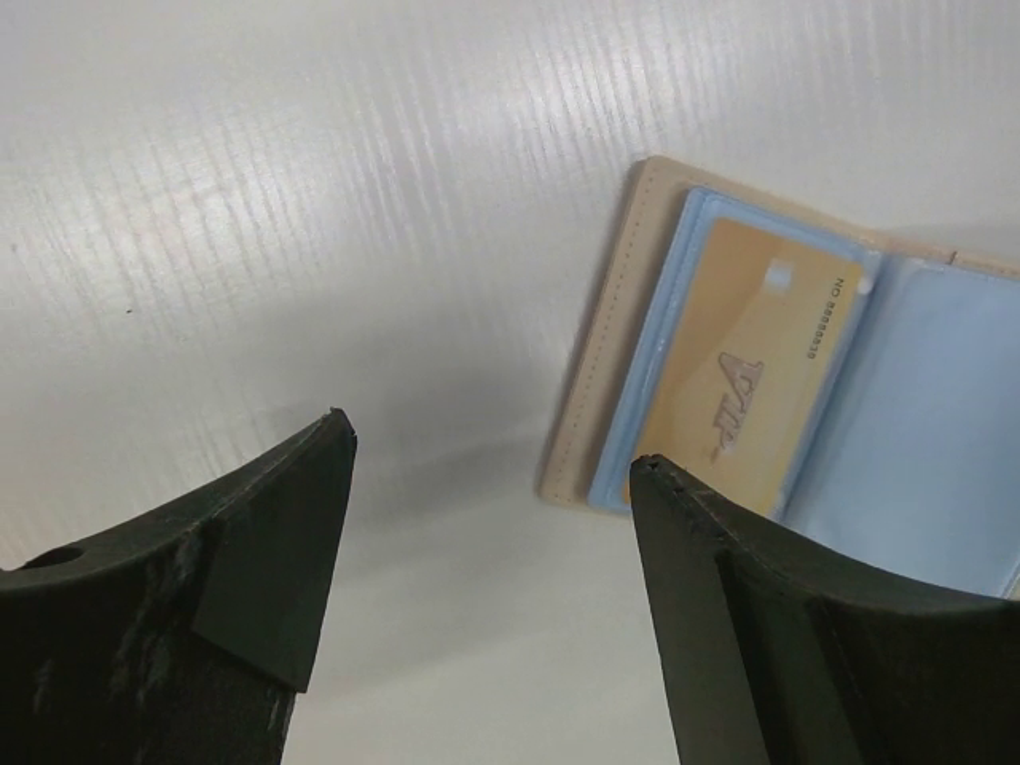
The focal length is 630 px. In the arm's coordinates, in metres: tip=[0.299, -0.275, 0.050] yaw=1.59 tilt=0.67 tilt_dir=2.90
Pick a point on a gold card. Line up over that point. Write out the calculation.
Gold card: at (770, 298)
Spot straight below the gripper: (469, 429)
Error right in the image ≈ 0.092 m
Error up in the image ≈ 0.036 m
Image right, in the arm's axes = (cos(yaw), sin(yaw)) = (cos(1.59), sin(1.59)) = (-0.019, 1.000)
Image up, in the arm's axes = (-sin(yaw), cos(yaw)) = (-1.000, -0.019)
Move = error right * image right + error up * image up = 0.092 * (-0.019, 1.000) + 0.036 * (-1.000, -0.019) = (-0.038, 0.091) m
Target = tip + move = (0.299, -0.275) + (-0.038, 0.091) = (0.261, -0.184) m
Distance to move = sqrt((-0.038)^2 + 0.091^2) = 0.099 m
Lined up before the move (within 0.02 m)? 0.099 >= 0.02, so no
